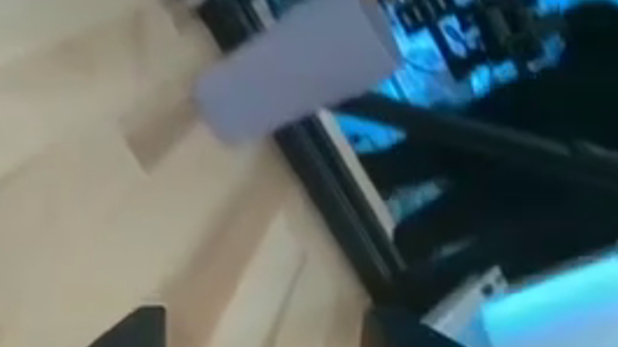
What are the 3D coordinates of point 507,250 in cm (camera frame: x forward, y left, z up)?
(63.9, -15.8, -6.3)

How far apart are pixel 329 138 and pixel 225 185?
19.3 centimetres

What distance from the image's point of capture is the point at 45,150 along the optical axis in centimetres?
34.9

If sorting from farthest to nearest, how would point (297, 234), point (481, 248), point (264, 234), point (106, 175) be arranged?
point (481, 248)
point (297, 234)
point (264, 234)
point (106, 175)

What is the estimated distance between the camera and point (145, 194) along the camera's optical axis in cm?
41.3

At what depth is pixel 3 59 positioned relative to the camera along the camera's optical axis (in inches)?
13.80

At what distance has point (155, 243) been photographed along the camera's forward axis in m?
0.40

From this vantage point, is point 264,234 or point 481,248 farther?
point 481,248

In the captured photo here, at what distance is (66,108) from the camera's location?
0.38 metres

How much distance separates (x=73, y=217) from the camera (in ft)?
1.13

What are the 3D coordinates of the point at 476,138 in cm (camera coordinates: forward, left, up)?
(61.2, -12.8, 2.7)

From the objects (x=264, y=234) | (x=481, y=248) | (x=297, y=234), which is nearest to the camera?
(x=264, y=234)

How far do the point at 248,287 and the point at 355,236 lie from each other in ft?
0.67

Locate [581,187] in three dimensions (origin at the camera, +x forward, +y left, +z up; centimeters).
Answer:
(62.0, -20.9, -1.2)

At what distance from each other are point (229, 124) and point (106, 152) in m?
0.14

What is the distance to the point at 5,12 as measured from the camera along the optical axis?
369mm

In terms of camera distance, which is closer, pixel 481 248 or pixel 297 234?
pixel 297 234

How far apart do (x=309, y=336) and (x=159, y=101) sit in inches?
7.47

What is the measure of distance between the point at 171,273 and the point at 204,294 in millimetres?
29

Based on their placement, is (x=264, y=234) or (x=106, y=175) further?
(x=264, y=234)

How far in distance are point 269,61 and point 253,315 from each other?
0.547 feet

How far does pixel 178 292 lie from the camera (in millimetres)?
399

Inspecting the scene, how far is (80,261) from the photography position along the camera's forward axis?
13.23 inches
